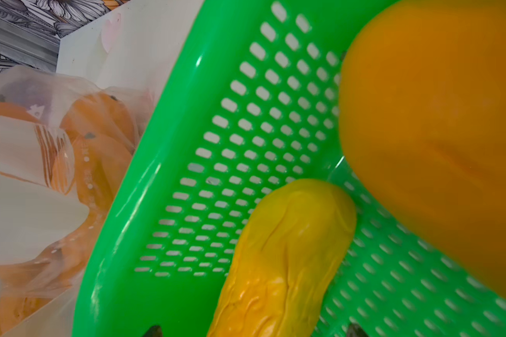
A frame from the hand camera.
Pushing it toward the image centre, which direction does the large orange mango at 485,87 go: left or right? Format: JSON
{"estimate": "left"}
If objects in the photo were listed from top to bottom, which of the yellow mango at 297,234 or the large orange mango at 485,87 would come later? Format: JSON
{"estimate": "the yellow mango"}
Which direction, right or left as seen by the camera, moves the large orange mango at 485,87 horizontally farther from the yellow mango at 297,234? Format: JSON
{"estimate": "right"}
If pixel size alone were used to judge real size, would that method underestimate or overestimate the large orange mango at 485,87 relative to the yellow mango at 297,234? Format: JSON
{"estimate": "overestimate"}
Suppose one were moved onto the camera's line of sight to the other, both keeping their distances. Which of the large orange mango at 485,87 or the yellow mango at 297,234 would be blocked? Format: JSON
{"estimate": "the yellow mango"}
